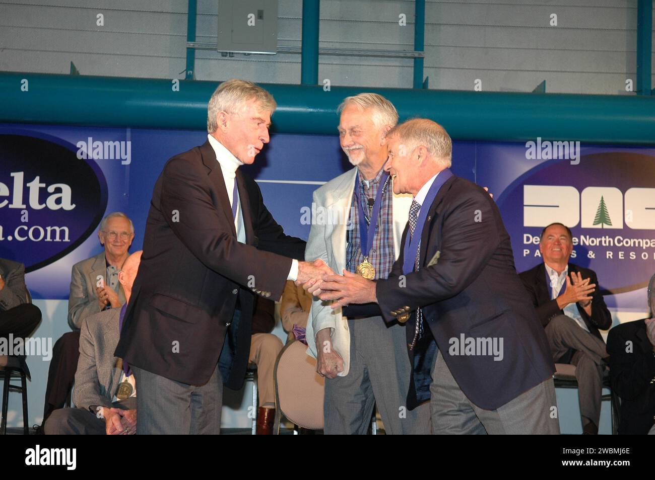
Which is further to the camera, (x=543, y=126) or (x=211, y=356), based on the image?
(x=543, y=126)

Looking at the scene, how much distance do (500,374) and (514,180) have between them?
452 cm

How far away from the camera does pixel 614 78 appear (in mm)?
7895

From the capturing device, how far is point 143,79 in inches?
253

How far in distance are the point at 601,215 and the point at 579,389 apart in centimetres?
197

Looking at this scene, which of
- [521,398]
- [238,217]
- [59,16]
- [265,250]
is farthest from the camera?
[59,16]

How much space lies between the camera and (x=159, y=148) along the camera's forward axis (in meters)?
6.82

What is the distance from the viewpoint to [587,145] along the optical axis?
7.01 meters

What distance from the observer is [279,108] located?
637 centimetres

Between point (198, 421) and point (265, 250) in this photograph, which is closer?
point (198, 421)

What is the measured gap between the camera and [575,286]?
6.17 meters

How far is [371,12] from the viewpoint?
25.7 feet

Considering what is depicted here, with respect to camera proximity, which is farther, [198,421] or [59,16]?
[59,16]

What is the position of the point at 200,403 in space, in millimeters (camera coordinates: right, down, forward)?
(-543, 700, 3086)

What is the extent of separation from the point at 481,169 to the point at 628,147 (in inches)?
57.5

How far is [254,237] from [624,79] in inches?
237

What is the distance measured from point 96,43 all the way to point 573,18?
5165 mm

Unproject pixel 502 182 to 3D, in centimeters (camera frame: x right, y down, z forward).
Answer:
(170, -56, 700)

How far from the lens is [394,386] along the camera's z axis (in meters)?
3.35

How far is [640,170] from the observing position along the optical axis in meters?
7.05

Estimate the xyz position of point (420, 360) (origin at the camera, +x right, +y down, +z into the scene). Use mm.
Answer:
(413, 530, 3182)

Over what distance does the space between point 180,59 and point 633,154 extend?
4.73m

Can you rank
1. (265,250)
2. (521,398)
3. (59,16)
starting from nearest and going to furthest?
(521,398)
(265,250)
(59,16)
